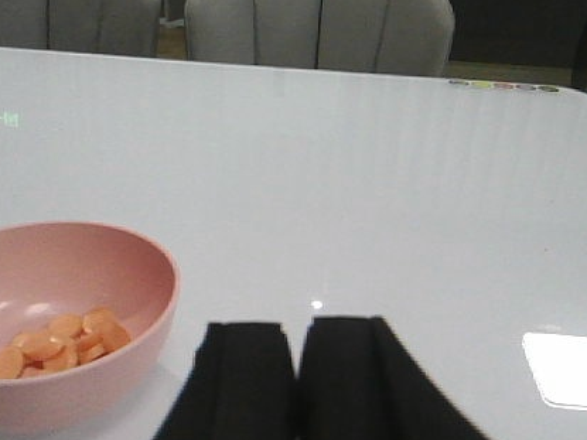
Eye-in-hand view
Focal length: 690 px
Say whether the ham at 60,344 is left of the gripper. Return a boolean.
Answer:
true
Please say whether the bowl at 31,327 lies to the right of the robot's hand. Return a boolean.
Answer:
false
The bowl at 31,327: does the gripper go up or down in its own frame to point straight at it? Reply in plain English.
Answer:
In the gripper's own frame, the vertical direction toward the bowl at 31,327 is down.
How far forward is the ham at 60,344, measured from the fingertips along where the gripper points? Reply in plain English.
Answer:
The ham at 60,344 lies ahead of the gripper tips, along the gripper axis, by 21.1 centimetres.
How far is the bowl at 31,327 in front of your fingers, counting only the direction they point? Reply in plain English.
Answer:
Along the tool axis, the bowl at 31,327 sits beyond the tool tip by 23.0 centimetres.
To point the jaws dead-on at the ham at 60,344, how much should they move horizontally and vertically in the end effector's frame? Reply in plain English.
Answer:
The sideways and vertical offset from the gripper's axis to the ham at 60,344 is 11.8 centimetres left and 13.5 centimetres down.
